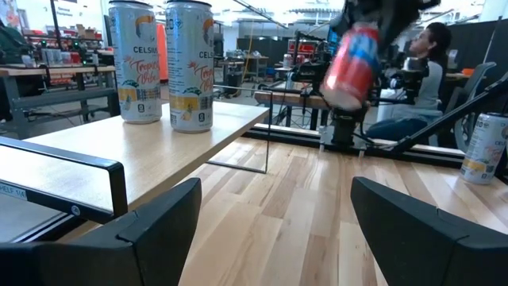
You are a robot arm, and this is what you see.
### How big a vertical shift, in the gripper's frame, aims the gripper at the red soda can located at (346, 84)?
Go 0.9 cm up.

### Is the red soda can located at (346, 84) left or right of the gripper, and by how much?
Around 12.5 cm to the right.

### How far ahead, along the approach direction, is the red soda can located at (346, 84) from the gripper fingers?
29.7 cm.

